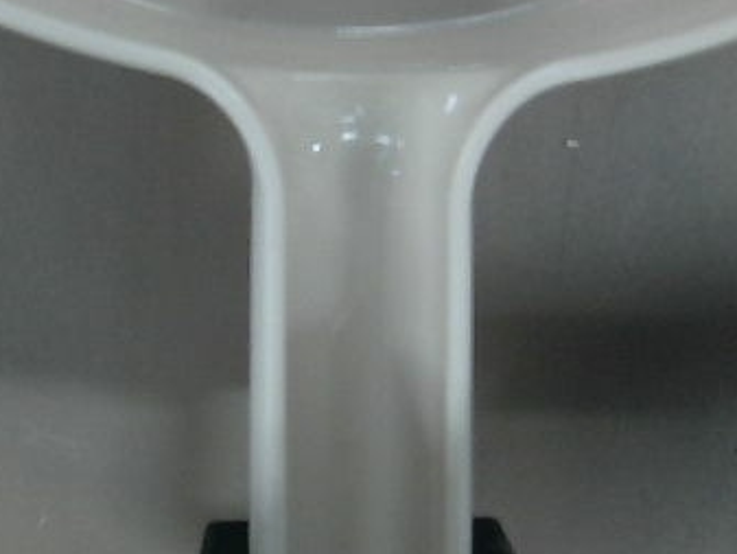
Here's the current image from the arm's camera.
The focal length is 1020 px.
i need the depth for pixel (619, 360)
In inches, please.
It's 8.7 in away.
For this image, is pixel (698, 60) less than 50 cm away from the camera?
yep
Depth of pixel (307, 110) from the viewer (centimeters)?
15.6 cm.
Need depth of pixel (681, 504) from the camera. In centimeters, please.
The depth is 22.7 cm.
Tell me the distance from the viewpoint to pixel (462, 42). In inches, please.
It's roughly 7.9 in from the lens.
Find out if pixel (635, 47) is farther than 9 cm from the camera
yep
